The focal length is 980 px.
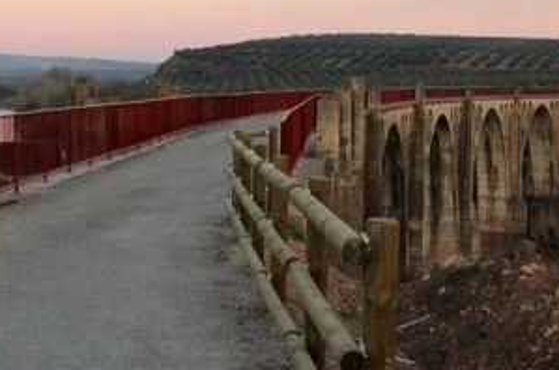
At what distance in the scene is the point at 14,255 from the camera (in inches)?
407

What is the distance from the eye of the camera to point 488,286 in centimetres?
995

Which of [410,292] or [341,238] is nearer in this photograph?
[341,238]

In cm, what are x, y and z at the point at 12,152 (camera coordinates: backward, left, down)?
(-1563, 434, -53)

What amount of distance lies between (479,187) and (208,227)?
46.2m

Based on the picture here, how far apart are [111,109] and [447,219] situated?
89.9 ft

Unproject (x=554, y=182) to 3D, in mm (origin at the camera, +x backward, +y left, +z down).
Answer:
(-70111, -19232, -179)

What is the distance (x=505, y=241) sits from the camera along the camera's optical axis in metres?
56.5

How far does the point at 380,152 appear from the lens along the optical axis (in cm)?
2872

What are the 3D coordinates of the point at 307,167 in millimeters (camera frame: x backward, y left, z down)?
(-20017, -564, -360)

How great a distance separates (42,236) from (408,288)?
4.57 m

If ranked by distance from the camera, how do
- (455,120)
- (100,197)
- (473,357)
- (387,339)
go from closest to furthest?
(387,339) < (473,357) < (100,197) < (455,120)

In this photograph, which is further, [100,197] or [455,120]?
[455,120]

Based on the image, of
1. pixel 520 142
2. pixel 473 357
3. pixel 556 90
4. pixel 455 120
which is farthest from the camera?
pixel 556 90

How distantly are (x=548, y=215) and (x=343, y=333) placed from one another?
58478mm

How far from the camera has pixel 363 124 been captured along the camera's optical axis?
26.4 meters

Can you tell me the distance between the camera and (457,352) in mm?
8805

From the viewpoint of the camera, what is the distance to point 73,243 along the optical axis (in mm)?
11058

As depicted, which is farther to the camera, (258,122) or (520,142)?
(520,142)

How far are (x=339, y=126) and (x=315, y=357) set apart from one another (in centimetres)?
1864

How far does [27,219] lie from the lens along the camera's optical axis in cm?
1290

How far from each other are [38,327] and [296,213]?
21.2 ft

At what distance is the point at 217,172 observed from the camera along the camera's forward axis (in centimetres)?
1881
